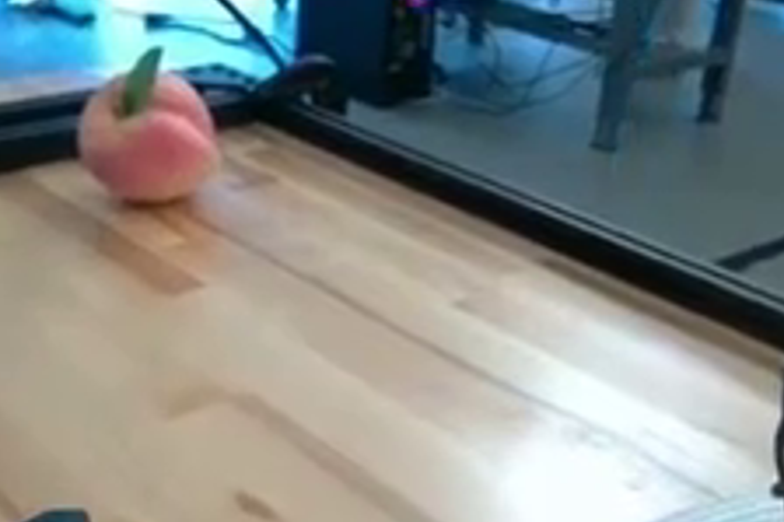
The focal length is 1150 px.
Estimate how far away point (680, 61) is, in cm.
390.0
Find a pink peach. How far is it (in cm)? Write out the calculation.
Pixel: (148, 152)
Edges: (81, 145), (210, 135)
Size in the image = sqrt((210 - 81)**2 + (145 - 135)**2) = 129 px
Real size ~ 7.4 cm
Distance = focal length * real size / size in the image = 1150 * 7.4 / 129 = 66.0 cm
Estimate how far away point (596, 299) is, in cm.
60.0
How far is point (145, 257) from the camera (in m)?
0.61
